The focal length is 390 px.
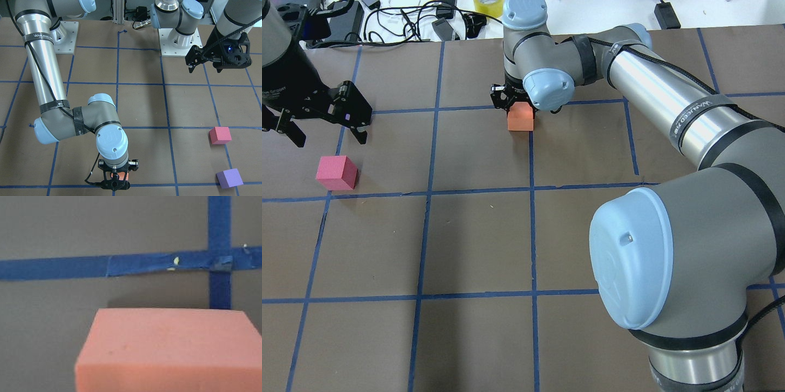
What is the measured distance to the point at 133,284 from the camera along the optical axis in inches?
6.89

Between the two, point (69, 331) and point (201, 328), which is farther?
point (69, 331)

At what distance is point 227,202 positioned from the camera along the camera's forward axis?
0.540ft

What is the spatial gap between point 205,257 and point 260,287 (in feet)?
0.089

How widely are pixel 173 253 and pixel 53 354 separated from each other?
7.3 centimetres

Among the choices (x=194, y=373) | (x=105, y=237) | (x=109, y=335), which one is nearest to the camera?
(x=194, y=373)

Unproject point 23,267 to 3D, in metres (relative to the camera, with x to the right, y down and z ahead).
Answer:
(-0.049, -0.012, 0.179)

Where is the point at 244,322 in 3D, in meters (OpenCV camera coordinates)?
(0.046, 0.011, 0.156)

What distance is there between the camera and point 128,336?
0.132m

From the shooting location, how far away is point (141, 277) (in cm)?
17.4

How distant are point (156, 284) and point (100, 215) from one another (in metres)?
0.040

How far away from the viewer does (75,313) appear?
0.180 meters

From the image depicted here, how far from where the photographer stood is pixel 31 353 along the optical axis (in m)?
0.186

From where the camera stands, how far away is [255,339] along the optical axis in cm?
13.7

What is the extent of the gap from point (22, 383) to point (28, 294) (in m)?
0.043

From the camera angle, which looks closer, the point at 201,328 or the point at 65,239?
the point at 201,328

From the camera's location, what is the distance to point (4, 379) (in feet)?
0.622

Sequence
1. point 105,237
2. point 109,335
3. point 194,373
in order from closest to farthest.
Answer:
point 194,373, point 109,335, point 105,237

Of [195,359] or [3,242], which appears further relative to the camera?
[3,242]

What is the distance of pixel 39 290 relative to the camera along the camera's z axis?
180mm

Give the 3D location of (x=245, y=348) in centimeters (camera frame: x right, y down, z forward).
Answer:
(3.8, 1.8, 12.8)

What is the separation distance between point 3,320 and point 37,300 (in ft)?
0.064
